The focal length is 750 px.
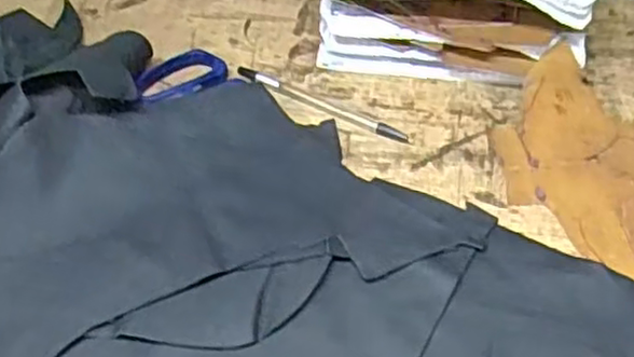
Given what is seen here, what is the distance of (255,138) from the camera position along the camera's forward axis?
50.7 centimetres

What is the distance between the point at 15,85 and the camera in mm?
460

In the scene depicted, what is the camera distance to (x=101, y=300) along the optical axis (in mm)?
412

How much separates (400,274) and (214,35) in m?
0.26

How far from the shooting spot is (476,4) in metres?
0.56

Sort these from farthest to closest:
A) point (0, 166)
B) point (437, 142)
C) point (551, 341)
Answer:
point (437, 142), point (0, 166), point (551, 341)

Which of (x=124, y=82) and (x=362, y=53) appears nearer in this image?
(x=124, y=82)

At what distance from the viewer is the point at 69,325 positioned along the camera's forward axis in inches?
15.91

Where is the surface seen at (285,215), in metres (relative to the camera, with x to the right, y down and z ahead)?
(-0.019, 0.022, 0.457)

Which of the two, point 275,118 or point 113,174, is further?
point 275,118

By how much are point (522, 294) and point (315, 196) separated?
140 mm

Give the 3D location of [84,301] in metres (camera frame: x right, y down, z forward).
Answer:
(-0.124, 0.066, 0.411)

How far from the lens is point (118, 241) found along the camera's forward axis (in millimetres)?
431

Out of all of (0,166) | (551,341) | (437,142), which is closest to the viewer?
(551,341)

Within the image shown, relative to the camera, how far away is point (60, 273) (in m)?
0.42

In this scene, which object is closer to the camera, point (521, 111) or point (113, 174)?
point (113, 174)

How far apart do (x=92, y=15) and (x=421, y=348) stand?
1.240 feet

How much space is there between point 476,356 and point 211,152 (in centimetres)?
21.4

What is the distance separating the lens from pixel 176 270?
1.390 ft

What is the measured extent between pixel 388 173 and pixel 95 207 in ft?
0.60

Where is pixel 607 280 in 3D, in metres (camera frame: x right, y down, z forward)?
(0.170, 0.060, 0.424)

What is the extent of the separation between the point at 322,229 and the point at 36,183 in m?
0.17

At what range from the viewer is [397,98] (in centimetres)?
54.0
